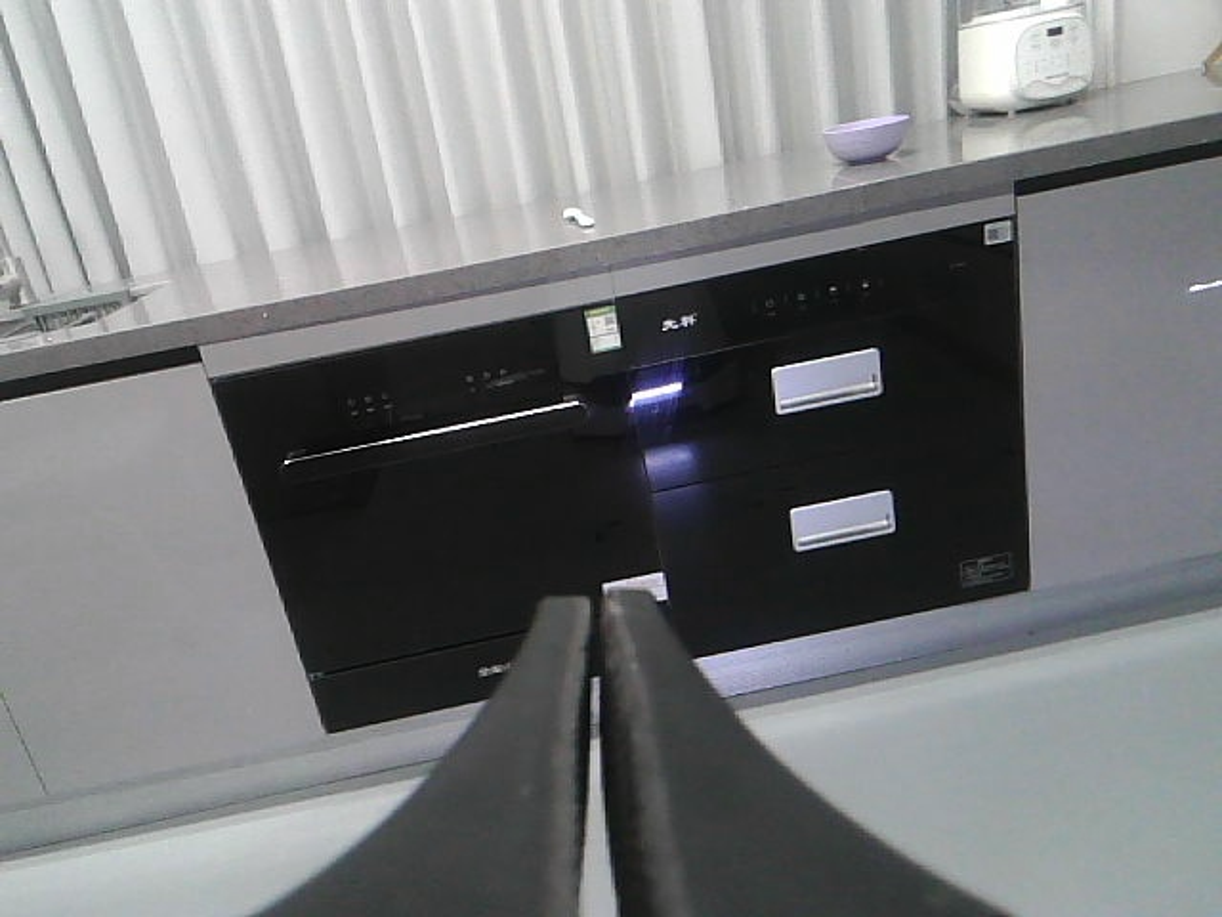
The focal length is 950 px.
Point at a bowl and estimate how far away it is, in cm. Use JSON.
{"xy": [854, 142], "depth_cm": 150.0}
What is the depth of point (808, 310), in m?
1.41
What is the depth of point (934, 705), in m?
1.55
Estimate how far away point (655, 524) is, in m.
1.51
